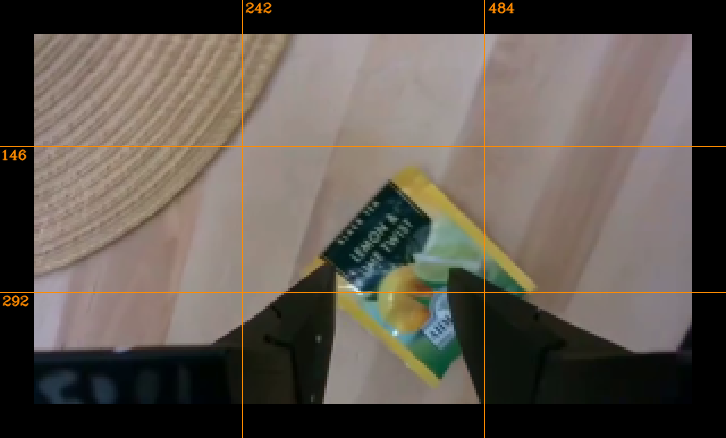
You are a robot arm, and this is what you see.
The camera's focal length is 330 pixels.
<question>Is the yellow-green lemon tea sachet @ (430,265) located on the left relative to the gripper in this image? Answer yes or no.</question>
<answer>No</answer>
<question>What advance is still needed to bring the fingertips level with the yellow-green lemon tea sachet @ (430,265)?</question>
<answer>Estimated 32mm.</answer>
